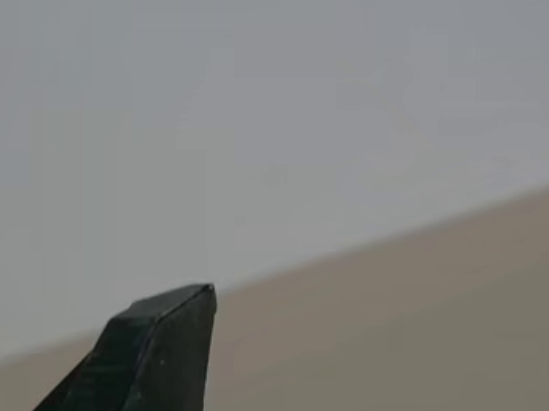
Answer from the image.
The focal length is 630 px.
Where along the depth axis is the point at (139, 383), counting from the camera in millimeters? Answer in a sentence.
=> In camera coordinates, the point at (139, 383) has a depth of 70 millimeters.
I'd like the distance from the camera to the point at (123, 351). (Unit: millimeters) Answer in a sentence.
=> The z-distance from the camera to the point at (123, 351) is 74 millimeters.
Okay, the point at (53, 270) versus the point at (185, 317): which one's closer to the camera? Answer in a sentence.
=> Of the point at (53, 270) and the point at (185, 317), the shallower in depth is the point at (185, 317).
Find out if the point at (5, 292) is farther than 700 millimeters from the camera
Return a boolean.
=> false
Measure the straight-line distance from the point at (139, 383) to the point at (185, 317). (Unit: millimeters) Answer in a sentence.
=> The 3D distance between the point at (139, 383) and the point at (185, 317) comes to 20 millimeters.
